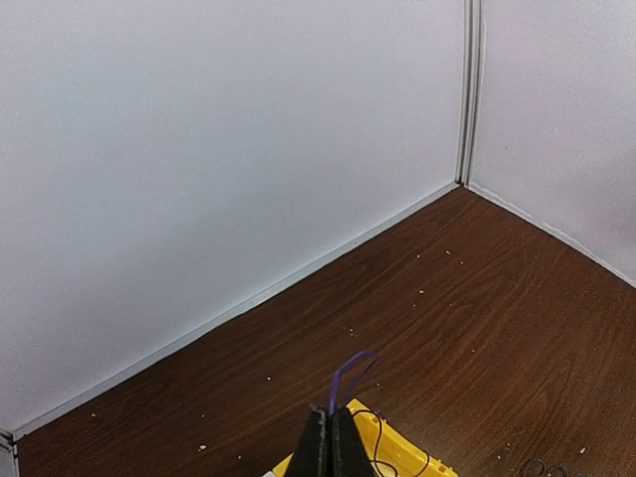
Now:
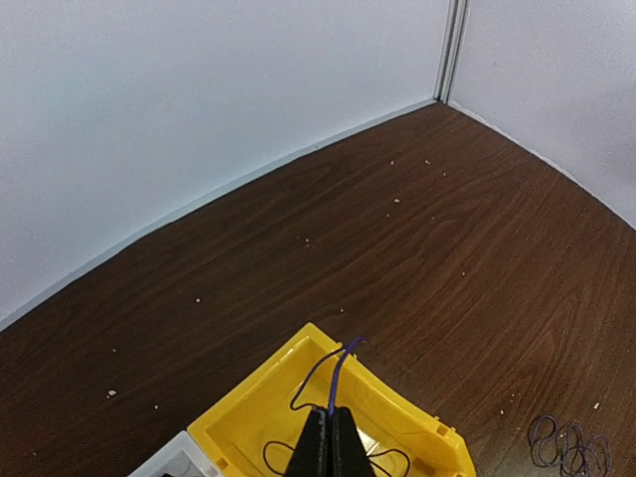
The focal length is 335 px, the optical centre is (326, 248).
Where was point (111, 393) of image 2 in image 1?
[202, 447]
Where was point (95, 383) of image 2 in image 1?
[189, 439]
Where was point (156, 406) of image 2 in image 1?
[239, 457]
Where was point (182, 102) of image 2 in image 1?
[246, 222]
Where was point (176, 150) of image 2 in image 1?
[243, 258]
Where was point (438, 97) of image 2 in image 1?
[459, 180]
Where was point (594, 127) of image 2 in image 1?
[596, 199]
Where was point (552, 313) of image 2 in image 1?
[547, 377]
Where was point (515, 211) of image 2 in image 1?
[521, 290]
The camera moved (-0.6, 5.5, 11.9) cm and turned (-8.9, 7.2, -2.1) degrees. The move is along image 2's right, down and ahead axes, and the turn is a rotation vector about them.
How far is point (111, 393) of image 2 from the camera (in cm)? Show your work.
Same point in image 1: (202, 447)
Lens distortion: too large to triangulate
Depth: about 26.9 cm
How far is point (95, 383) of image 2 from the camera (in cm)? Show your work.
Same point in image 1: (189, 439)
Lens distortion: too large to triangulate
Depth: about 27.3 cm
